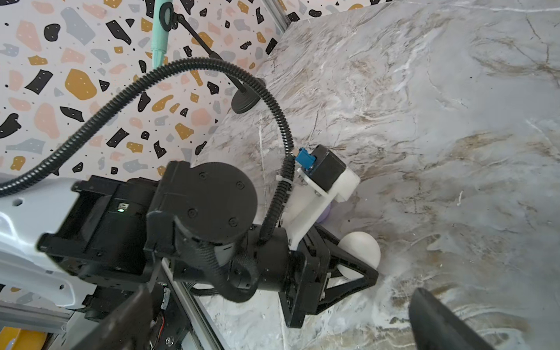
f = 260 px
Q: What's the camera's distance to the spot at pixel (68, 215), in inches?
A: 8.2 inches
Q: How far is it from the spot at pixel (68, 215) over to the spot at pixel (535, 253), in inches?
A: 16.1 inches
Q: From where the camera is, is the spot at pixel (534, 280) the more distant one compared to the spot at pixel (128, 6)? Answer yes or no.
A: no
